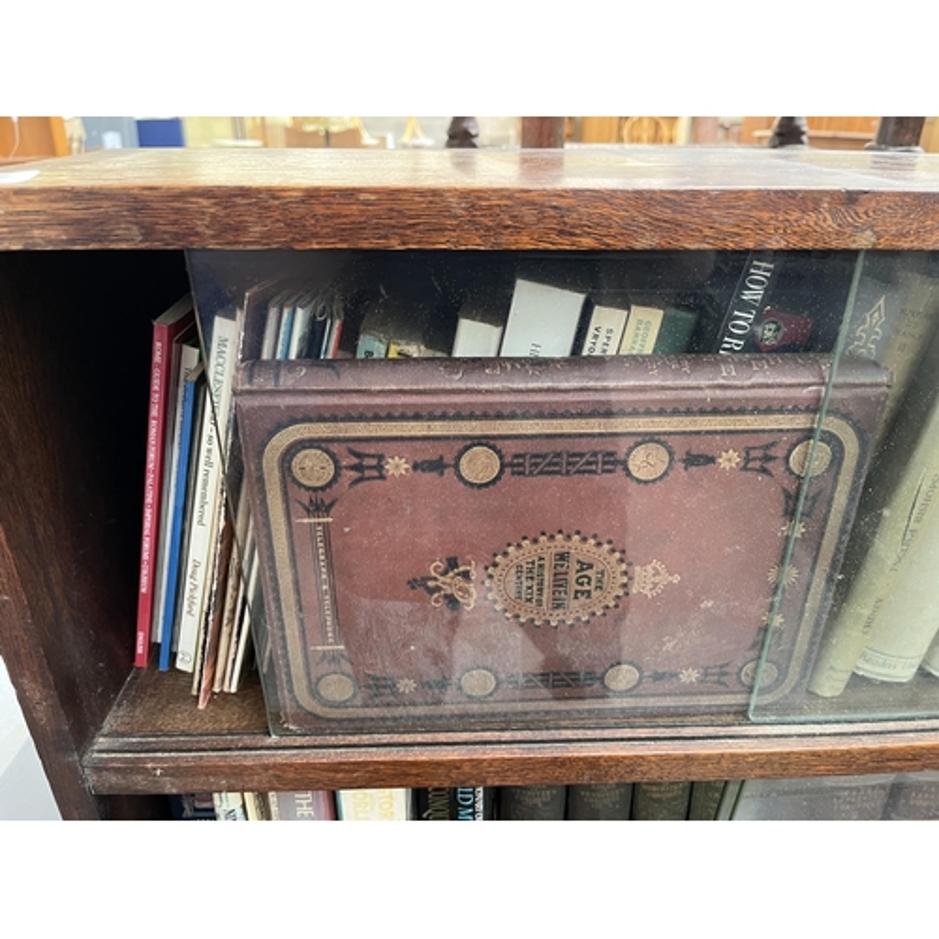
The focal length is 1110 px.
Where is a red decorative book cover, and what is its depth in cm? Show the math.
Location: (545, 536)
Opposite edges: (263, 558), (855, 502)
Apparent span = √((855 - 263)² + (558 - 502)²) = 595 px
Actual span ≈ 34.2 cm
Distance from the camera = focal length · actual span / apparent span = 1110 · 34.2 / 595 = 63.8 cm
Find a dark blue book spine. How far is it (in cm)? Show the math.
Location: (179, 517)
Opposite edges: (164, 671), (198, 370)
Apparent span = √((198 - 164)² + (671 - 370)²) = 303 px
Actual span ≈ 18.2 cm
Distance from the camera = focal length · actual span / apparent span = 1110 · 18.2 / 303 = 66.7 cm
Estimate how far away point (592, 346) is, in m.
0.626
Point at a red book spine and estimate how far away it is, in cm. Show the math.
Location: (156, 472)
Opposite edges: (141, 667), (175, 307)
Apparent span = √((175 - 141)² + (667 - 307)²) = 362 px
Actual span ≈ 21.9 cm
Distance from the camera = focal length · actual span / apparent span = 1110 · 21.9 / 362 = 67.2 cm
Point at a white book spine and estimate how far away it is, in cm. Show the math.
Location: (207, 491)
Opposite edges: (184, 671), (226, 322)
Apparent span = √((226 - 184)² + (671 - 322)²) = 352 px
Actual span ≈ 21.7 cm
Distance from the camera = focal length · actual span / apparent span = 1110 · 21.7 / 352 = 68.4 cm
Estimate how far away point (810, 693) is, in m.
0.695
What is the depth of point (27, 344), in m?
0.620
